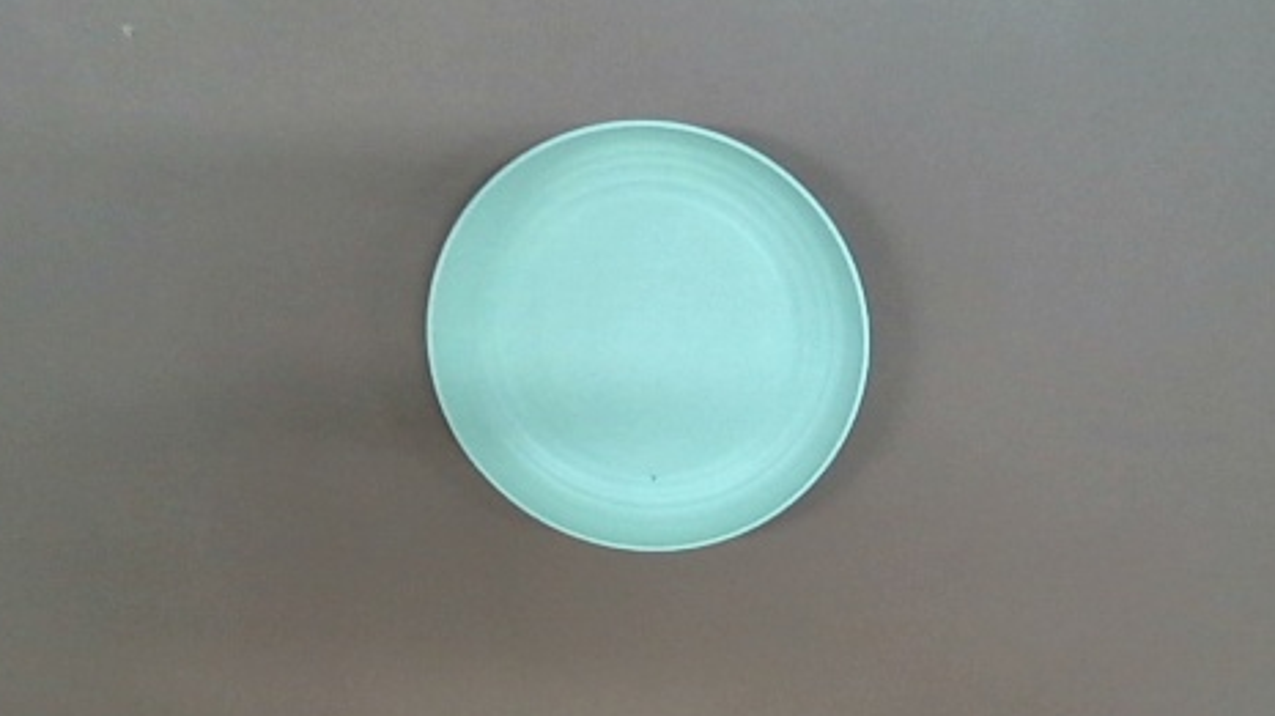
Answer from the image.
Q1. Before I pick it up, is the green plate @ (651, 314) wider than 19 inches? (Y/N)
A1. N.

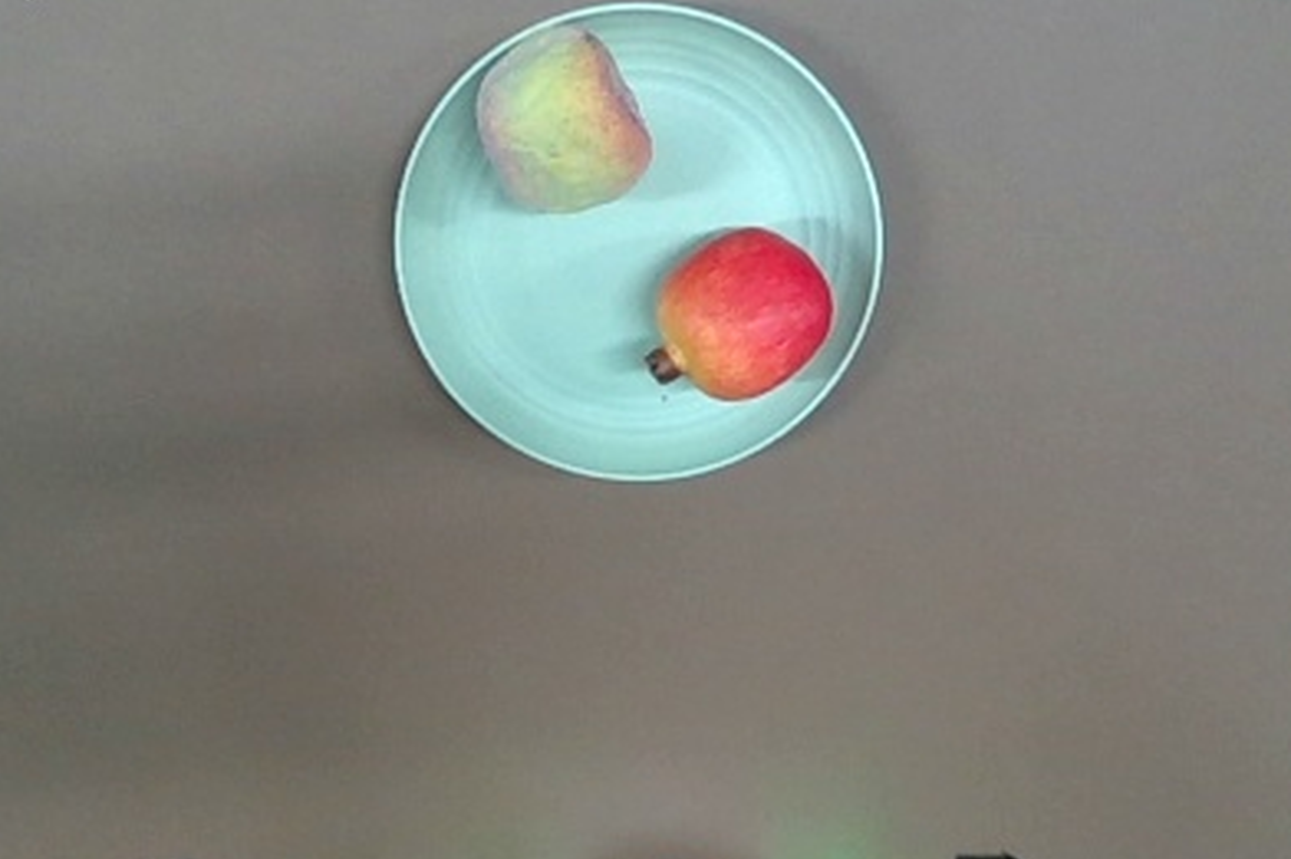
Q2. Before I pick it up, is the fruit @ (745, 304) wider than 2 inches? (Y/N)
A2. Y.

